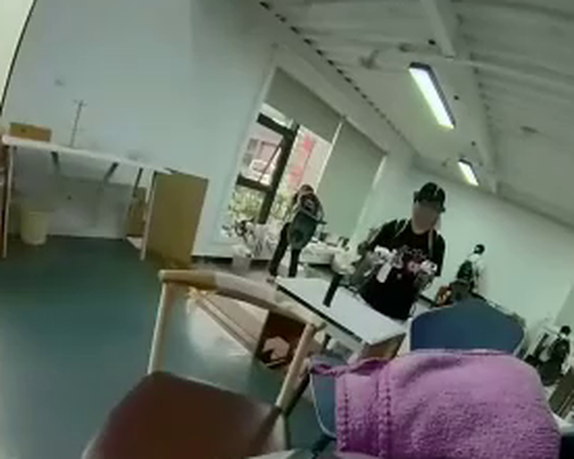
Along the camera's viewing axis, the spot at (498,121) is 3.24 m out.
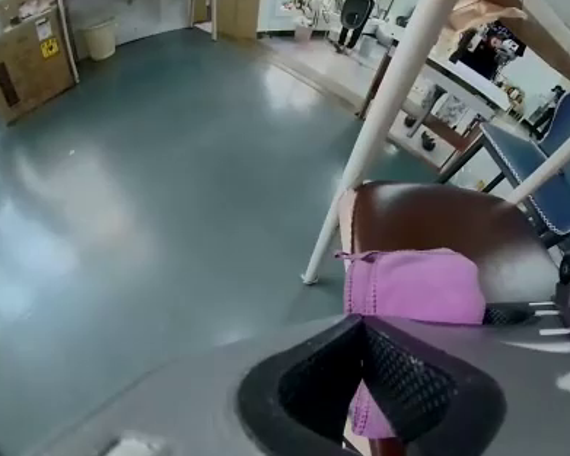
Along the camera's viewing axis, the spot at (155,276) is 0.58 m out.
